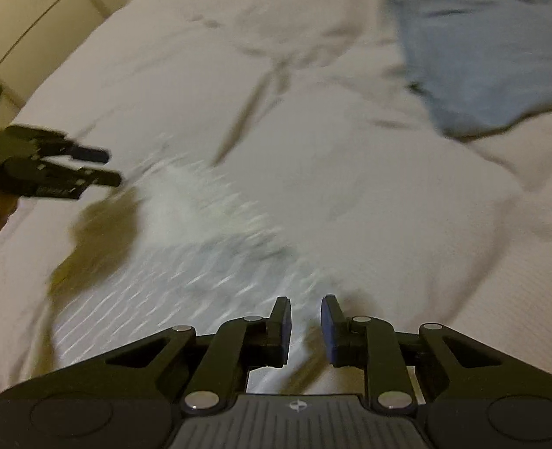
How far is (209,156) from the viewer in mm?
320

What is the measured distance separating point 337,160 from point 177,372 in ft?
0.73

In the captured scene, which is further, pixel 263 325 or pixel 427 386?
pixel 263 325

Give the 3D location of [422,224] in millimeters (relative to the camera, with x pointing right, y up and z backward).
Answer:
(100, 0, -206)

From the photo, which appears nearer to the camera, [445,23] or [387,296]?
[387,296]

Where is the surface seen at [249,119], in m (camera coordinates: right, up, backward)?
(-0.029, 0.111, -0.330)

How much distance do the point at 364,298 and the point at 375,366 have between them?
0.13m

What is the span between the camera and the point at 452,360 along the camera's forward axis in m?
0.06

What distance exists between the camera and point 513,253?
171 mm

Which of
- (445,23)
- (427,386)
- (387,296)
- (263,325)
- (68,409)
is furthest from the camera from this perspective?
(445,23)

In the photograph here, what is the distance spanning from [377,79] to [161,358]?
306 mm

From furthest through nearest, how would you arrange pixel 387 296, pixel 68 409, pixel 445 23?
pixel 445 23, pixel 387 296, pixel 68 409

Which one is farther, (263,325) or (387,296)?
(387,296)

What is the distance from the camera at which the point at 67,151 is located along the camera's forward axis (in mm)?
314

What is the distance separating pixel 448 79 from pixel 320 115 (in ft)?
0.43

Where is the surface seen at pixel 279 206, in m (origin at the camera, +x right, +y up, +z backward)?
(0.003, 0.014, -0.256)

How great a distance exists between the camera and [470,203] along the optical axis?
0.20m

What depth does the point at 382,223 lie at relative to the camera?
0.714ft

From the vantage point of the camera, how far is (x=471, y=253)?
0.18m

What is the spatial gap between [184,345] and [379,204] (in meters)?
0.18

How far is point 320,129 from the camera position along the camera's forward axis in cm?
28.6

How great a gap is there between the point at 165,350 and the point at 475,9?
41.8 cm

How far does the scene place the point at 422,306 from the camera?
17.6 centimetres
